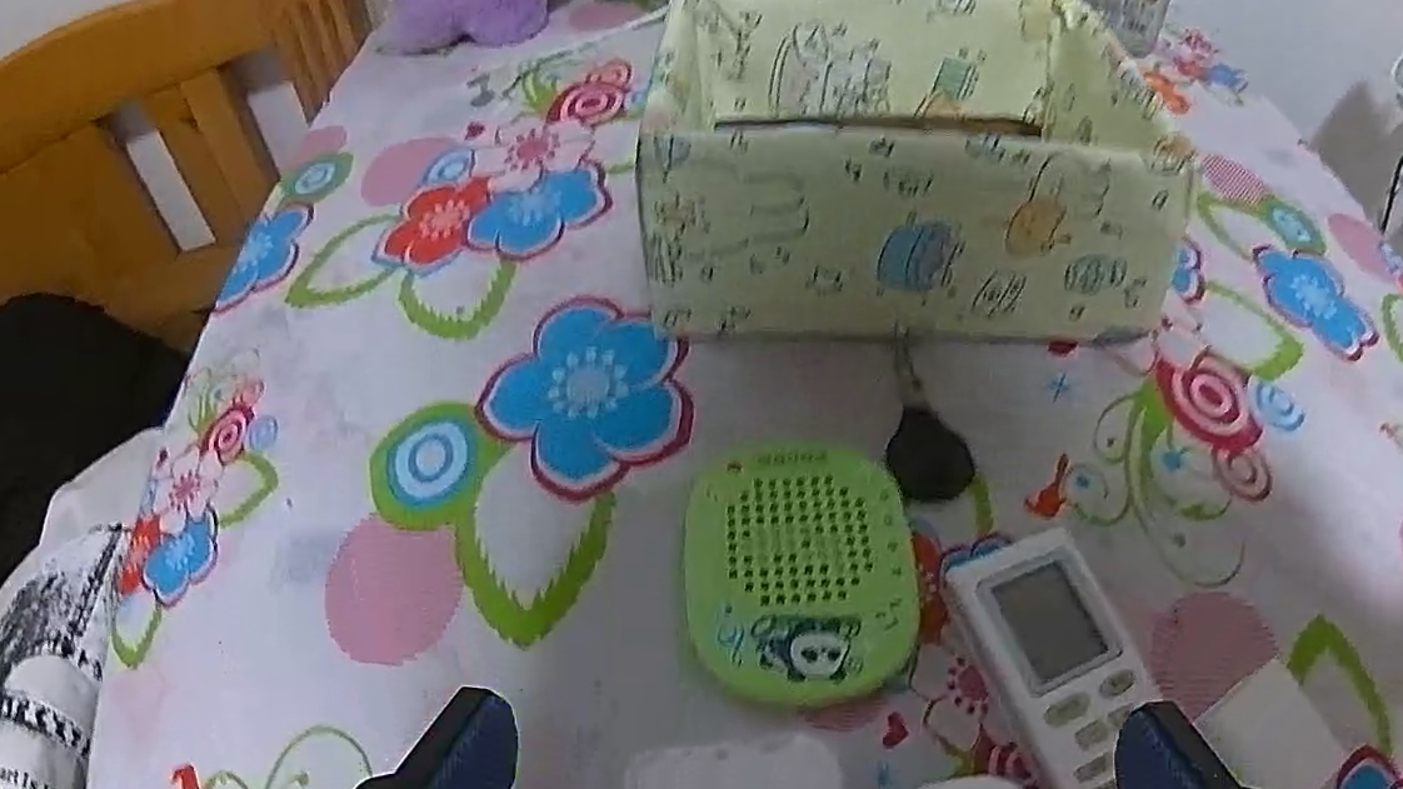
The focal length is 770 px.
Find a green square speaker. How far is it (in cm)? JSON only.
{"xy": [799, 548], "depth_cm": 24.6}
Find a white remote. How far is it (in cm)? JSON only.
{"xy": [1063, 660], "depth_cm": 21.8}
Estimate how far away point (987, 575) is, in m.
0.232
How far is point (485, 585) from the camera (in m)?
0.241
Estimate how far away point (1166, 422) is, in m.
0.293
